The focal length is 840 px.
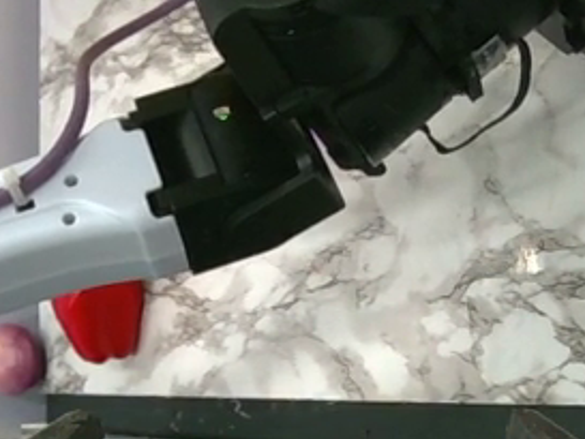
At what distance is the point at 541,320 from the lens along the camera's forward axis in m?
0.44

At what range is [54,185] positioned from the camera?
36.5 centimetres

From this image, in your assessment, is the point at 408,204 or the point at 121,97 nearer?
the point at 408,204

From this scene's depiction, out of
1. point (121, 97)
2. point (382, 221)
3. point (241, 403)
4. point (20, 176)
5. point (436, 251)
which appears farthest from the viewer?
point (121, 97)

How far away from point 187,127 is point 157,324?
416 mm

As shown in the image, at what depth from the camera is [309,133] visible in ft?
1.17

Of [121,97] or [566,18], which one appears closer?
[566,18]

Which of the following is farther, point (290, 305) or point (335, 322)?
point (290, 305)

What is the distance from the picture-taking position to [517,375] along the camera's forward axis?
449 millimetres

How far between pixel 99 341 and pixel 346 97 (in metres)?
0.47

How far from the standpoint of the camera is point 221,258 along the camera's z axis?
1.258 ft

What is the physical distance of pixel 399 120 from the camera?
0.36 meters

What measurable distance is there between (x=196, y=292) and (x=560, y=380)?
0.35 meters

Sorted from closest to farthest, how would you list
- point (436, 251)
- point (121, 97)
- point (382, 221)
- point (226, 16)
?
point (226, 16), point (436, 251), point (382, 221), point (121, 97)

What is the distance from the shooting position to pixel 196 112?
0.36 meters

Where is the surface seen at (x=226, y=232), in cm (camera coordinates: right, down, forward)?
(-2.9, 0.6, 37.3)

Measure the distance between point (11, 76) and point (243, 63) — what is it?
0.75 m

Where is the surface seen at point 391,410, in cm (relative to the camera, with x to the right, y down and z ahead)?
(6.3, 12.1, 52.3)

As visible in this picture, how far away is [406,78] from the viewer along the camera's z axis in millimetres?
353

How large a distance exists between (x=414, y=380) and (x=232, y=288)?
0.20 meters

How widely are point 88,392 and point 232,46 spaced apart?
59.8 centimetres

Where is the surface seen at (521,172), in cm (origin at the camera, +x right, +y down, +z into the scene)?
(12.6, -2.6, 46.4)

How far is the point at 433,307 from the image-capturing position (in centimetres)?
50.1
